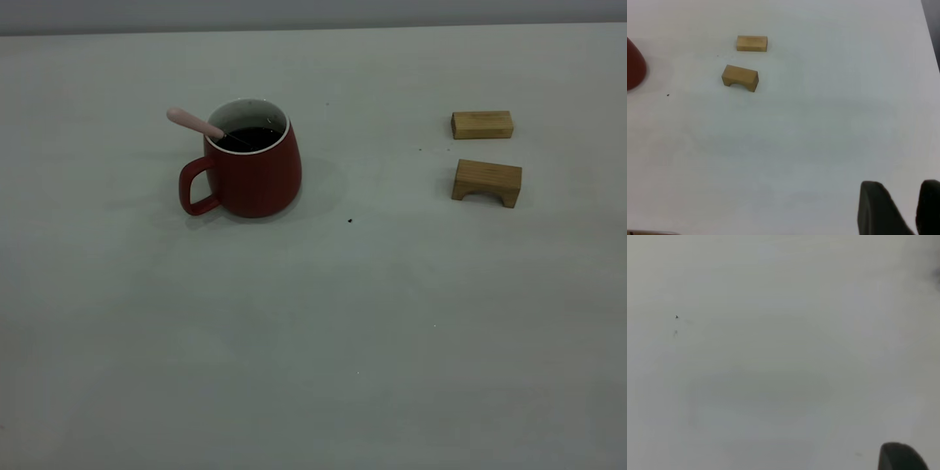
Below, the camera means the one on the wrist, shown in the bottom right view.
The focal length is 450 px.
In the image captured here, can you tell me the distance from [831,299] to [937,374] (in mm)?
150

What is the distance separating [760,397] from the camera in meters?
0.50

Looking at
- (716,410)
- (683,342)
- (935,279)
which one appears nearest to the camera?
(716,410)

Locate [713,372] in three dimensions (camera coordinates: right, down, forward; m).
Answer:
(-0.079, 0.022, 0.513)

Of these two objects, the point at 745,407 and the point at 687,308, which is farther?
the point at 687,308

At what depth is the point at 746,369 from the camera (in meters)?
0.52

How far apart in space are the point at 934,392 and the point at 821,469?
0.495 feet

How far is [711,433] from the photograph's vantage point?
0.48 m

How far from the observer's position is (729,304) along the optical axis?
0.56 meters

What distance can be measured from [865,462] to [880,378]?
0.10 metres

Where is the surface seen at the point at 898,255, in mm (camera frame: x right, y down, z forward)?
(145, -122, 590)

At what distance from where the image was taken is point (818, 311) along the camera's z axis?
552 millimetres

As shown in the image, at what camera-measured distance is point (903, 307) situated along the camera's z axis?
55.5 cm

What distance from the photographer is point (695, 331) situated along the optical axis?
537 millimetres

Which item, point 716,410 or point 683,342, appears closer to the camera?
point 716,410

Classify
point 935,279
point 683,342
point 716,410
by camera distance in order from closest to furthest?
1. point 716,410
2. point 683,342
3. point 935,279

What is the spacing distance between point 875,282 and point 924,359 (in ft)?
0.38

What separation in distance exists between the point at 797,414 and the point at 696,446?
0.371 ft

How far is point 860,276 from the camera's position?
0.57m

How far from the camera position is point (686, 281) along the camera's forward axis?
0.57m

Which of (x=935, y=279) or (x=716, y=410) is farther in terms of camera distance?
(x=935, y=279)

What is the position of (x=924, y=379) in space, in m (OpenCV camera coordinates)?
(0.155, 0.029, 0.511)
